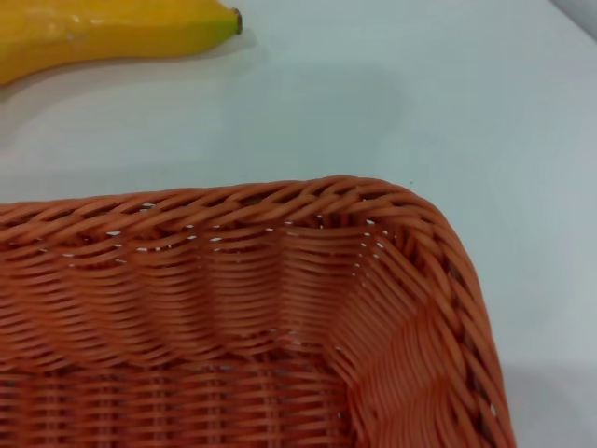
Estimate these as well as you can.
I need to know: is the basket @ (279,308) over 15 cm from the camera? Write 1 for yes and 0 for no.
1
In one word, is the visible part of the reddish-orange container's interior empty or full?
Empty
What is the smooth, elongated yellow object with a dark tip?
It appears to be a banana.
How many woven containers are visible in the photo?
Only one.
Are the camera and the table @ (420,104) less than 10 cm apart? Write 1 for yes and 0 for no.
0
